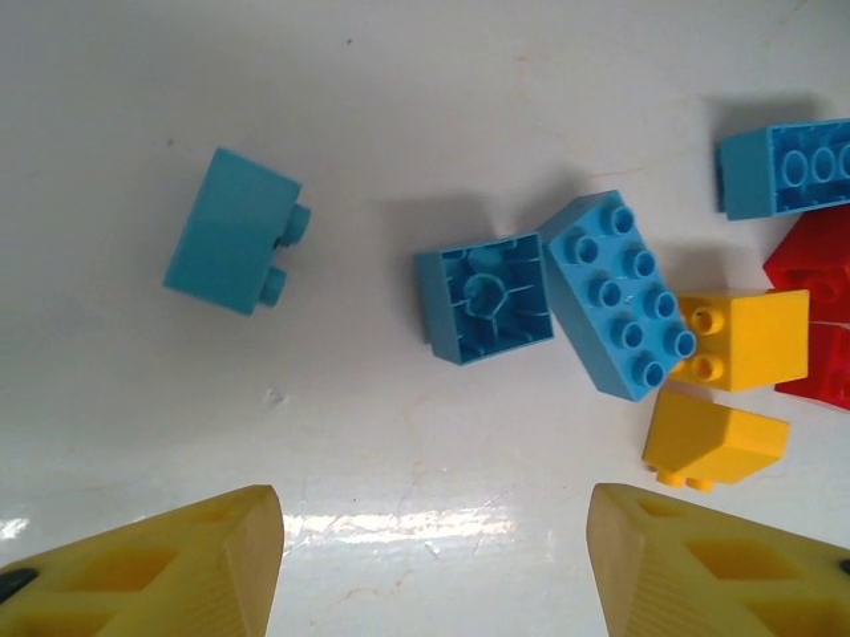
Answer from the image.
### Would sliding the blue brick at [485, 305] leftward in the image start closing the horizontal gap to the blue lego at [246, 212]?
yes

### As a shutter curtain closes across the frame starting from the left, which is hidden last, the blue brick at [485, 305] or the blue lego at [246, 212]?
the blue brick

